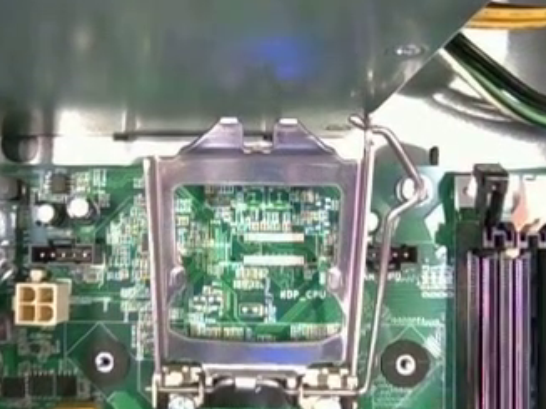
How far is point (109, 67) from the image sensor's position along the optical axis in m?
0.110

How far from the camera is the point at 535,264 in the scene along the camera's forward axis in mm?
166

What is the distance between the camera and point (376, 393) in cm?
16.5

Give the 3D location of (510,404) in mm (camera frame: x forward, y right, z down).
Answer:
(164, 58, 49)

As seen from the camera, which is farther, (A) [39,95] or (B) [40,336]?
(B) [40,336]

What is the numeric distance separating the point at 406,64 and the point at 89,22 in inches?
2.02

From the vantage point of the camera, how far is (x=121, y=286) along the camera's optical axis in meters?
0.162

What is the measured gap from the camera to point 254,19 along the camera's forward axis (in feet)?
0.291

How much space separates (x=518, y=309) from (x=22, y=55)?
5.00 inches

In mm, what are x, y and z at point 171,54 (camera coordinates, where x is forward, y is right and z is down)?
(103, -16, -23)

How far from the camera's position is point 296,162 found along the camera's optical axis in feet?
0.464

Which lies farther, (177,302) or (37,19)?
(177,302)

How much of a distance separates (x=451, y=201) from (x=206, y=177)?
0.214 ft

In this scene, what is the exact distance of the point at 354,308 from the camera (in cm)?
15.7

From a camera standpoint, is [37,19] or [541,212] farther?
[541,212]

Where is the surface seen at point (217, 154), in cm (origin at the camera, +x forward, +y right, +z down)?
(14.1, -1.2, -1.0)

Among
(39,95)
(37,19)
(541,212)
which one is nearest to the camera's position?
(37,19)

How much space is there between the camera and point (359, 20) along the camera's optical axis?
0.090 metres

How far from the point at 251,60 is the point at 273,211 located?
0.064 meters

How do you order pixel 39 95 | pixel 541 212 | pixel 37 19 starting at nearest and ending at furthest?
pixel 37 19 → pixel 39 95 → pixel 541 212

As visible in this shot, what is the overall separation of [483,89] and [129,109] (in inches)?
3.31

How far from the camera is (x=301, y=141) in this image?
0.140 meters

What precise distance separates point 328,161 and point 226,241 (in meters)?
0.038
